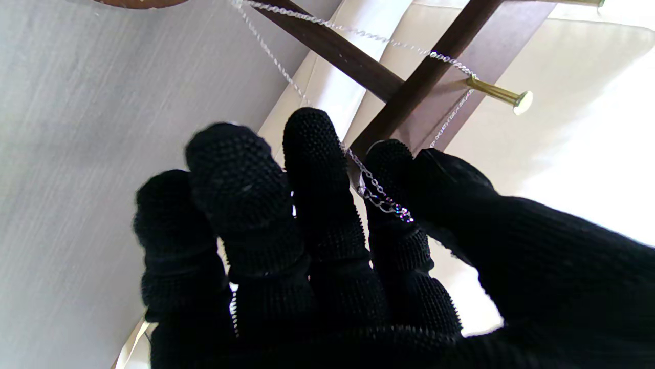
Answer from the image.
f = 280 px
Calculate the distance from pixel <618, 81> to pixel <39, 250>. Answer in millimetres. ~500mm
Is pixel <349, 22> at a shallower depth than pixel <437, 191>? no
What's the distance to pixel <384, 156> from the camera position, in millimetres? ~94mm
